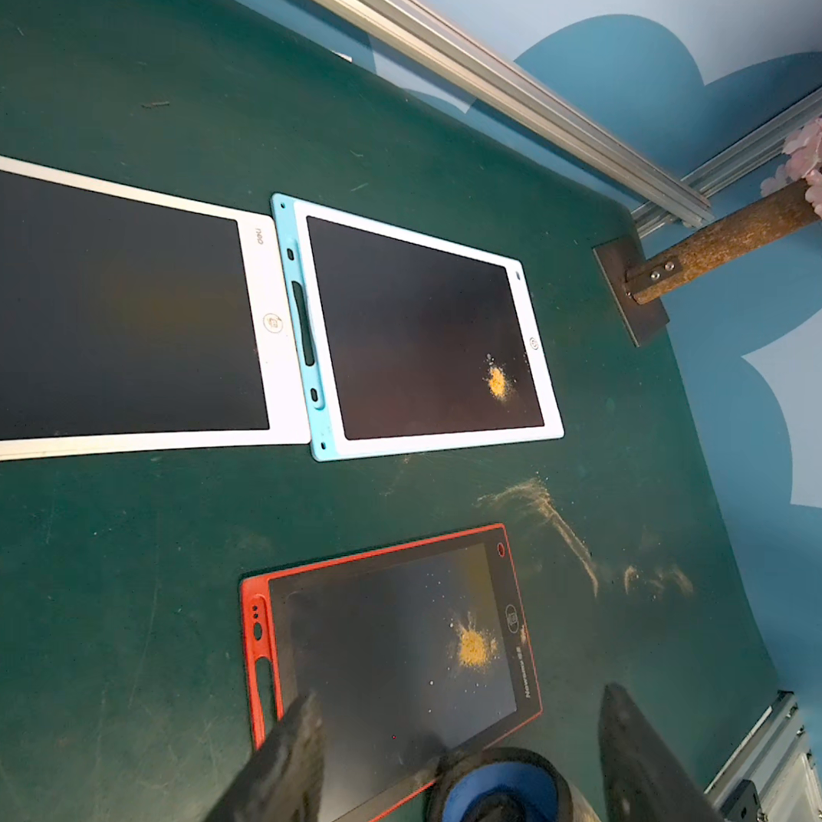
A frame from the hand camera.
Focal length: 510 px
Is the red drawing tablet near [390, 629] left or right of the robot hand?
Answer:
left
Follow the gripper's pointing line: does it get within 1 in of the blue tablet near [421, 351]? Write 1 for yes and 0 for no.
Answer:
0
I need the approach-axis distance from the fingertips to the blue tablet near [421, 351]. Measure in inches. No need to be exact. Just the number.
Answer:
13
How far must you still advance to be level with the red drawing tablet near [390, 629], in inches? No need to be exact. Just the number.
Answer:
7
